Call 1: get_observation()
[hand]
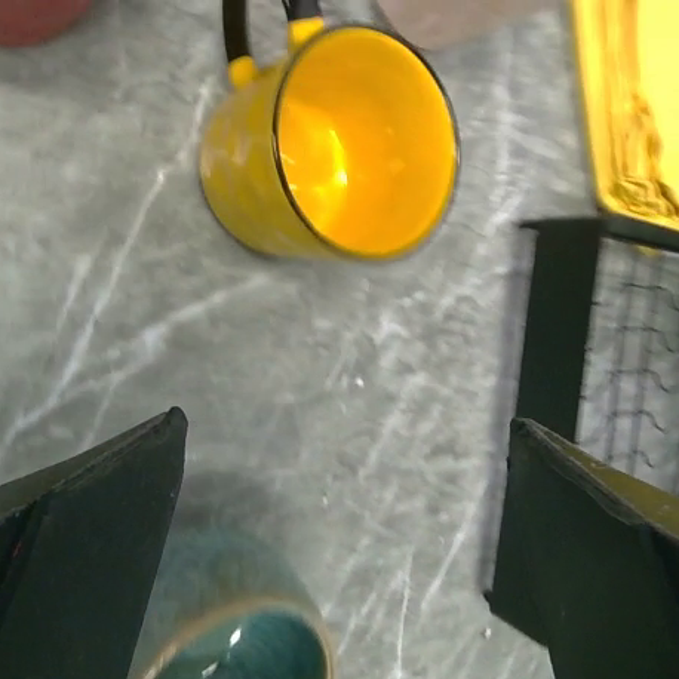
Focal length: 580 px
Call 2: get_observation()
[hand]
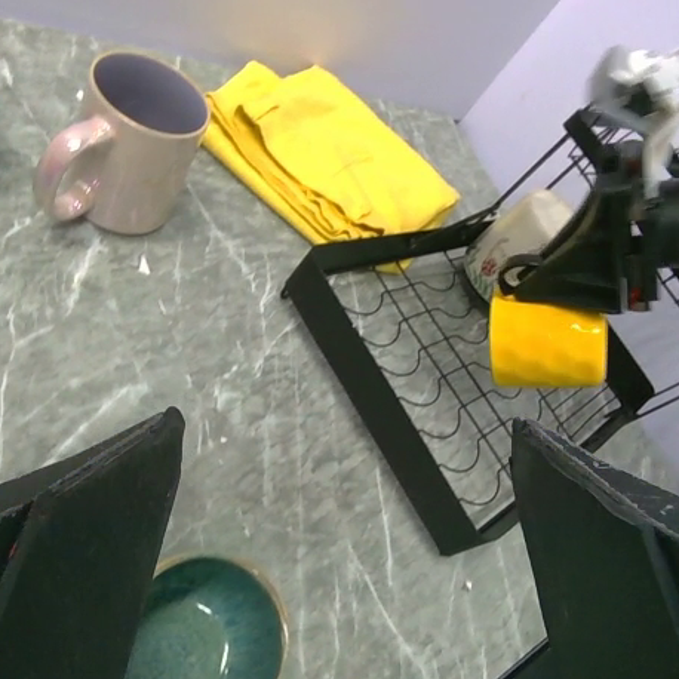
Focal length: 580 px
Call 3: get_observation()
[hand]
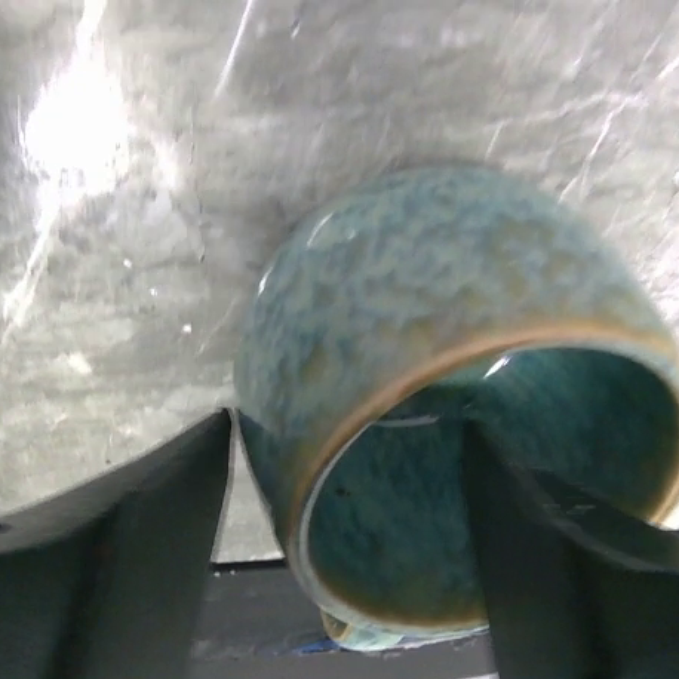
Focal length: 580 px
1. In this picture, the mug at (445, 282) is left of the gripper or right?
right
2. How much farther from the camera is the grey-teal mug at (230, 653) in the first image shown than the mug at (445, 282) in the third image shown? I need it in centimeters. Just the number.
19.6
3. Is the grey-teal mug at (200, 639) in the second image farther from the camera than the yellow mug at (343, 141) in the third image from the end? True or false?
true
